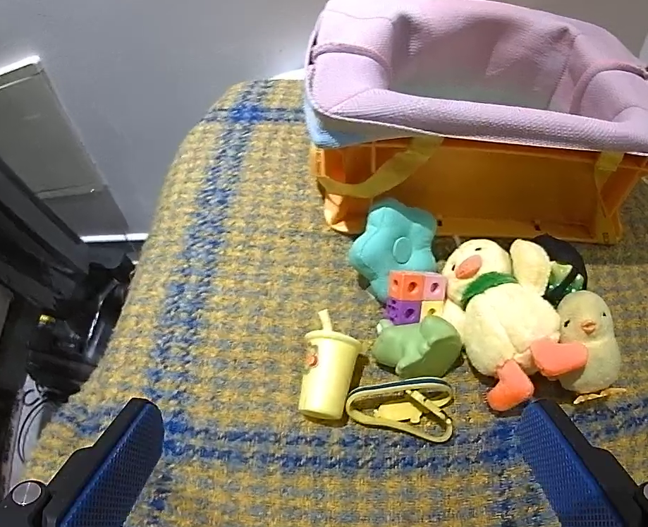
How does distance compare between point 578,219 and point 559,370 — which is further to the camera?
point 578,219

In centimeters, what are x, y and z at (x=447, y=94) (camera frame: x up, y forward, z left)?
(17.3, 40.4, -12.4)

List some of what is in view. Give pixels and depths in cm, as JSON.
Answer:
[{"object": "teal star", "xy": [391, 252], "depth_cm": 32.5}, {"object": "pink bag", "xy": [488, 83], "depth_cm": 39.8}, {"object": "yellow cup", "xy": [326, 372], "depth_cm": 28.3}, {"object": "orange crate", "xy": [494, 196], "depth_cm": 34.2}, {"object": "yellow strap", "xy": [403, 408], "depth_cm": 29.2}, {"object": "green toy", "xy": [417, 343], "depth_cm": 27.9}]

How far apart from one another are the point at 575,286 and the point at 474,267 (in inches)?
3.32

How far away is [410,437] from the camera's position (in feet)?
0.927

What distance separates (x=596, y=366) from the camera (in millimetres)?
249

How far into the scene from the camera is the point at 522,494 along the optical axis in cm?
24.9

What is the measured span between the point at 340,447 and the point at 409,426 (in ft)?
0.164

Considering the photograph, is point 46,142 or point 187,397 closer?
point 187,397

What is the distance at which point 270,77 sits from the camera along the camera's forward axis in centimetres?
57.5

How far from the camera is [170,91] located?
597 mm

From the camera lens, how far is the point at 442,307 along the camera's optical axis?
0.322m

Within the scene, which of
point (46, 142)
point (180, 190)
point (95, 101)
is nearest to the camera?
point (180, 190)

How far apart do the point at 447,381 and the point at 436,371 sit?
0.015m

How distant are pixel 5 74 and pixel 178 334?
58.5cm

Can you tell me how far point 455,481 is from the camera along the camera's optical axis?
26.0 centimetres

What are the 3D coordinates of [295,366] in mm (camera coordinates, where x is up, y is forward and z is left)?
(-77, 318, 22)

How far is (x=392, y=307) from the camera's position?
31.7 cm
